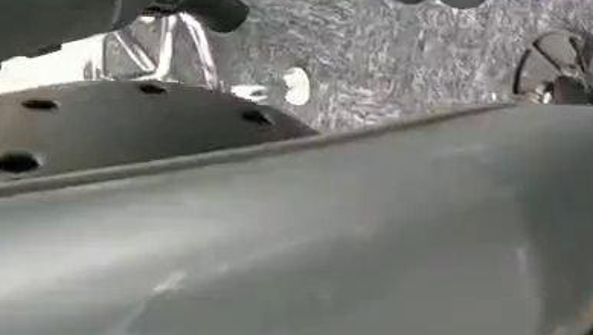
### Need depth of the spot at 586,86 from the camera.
0.57 metres

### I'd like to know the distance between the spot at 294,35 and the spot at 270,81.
0.08 metres

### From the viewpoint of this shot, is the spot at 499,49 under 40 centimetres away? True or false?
false

